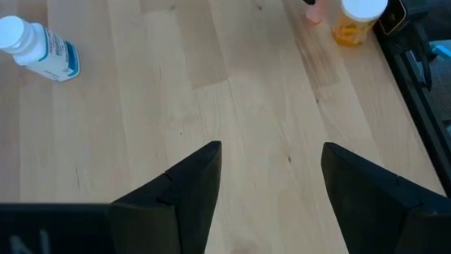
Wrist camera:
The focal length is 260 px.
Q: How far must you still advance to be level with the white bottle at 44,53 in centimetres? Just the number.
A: 20.6
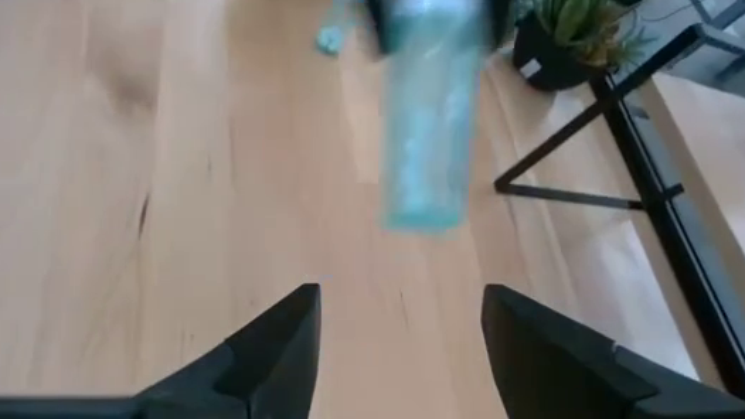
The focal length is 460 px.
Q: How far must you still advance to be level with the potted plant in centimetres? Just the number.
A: 37.7
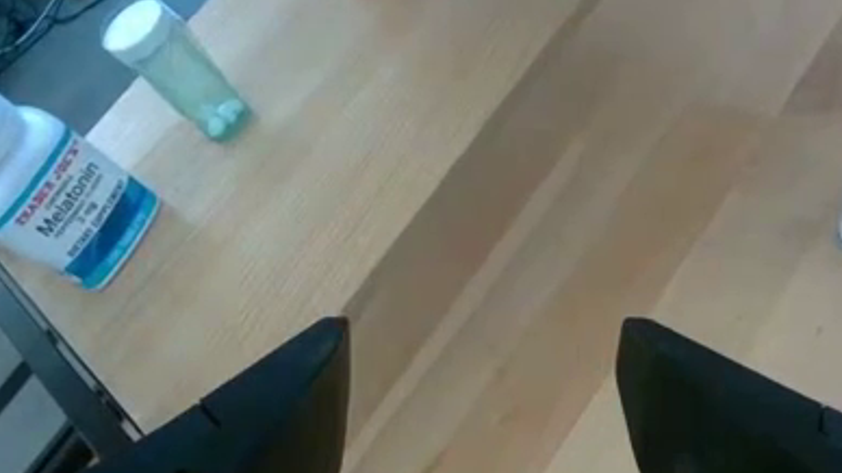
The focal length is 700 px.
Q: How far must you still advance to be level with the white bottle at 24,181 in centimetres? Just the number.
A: 14.6
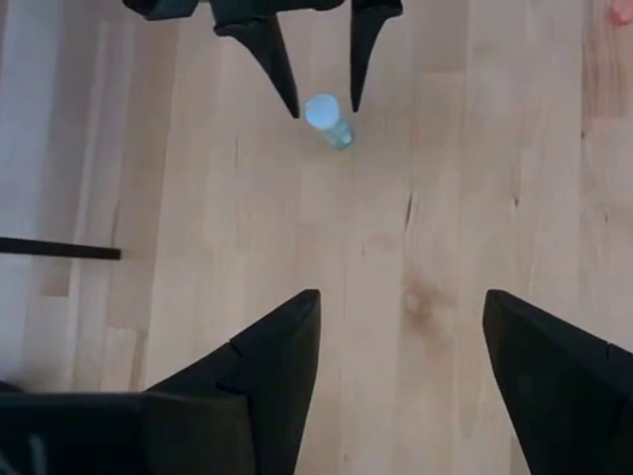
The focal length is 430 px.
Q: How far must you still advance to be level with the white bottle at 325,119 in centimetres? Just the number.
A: 23.8
